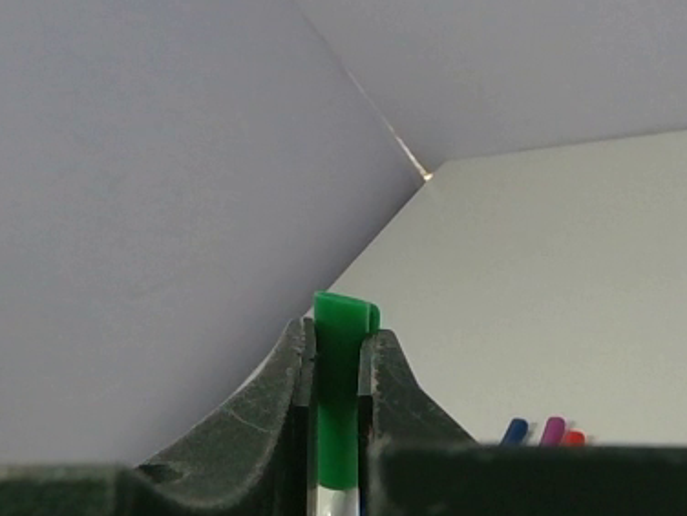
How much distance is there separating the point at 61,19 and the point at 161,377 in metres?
0.393

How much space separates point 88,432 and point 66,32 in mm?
418

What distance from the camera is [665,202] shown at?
57.9 centimetres

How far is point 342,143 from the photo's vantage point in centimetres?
92.4

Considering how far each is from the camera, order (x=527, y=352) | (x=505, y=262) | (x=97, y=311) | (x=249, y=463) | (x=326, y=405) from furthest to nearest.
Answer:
(x=97, y=311), (x=505, y=262), (x=527, y=352), (x=326, y=405), (x=249, y=463)

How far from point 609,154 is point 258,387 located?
660 millimetres

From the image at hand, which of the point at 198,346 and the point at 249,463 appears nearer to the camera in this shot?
the point at 249,463

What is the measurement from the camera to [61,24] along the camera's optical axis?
746 mm

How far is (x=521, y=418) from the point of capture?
494 millimetres

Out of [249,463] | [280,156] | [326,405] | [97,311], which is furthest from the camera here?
[280,156]

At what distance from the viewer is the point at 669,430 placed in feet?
1.347

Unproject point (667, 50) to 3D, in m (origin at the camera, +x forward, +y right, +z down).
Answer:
(0.600, 0.278, -0.178)

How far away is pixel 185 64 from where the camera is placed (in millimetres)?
816

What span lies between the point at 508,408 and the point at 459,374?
0.233 feet

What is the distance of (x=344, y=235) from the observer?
930 mm

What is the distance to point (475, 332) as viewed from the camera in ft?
1.990

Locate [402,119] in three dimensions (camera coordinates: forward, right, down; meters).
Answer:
(0.934, 0.078, -0.180)

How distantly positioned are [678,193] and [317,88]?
477 mm

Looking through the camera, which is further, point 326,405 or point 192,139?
point 192,139

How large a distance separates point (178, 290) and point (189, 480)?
2.508ft

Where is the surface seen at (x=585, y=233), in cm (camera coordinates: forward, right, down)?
(61.6, 21.1, -2.1)

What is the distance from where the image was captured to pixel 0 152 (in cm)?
72.2

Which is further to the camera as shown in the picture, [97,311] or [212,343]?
[212,343]
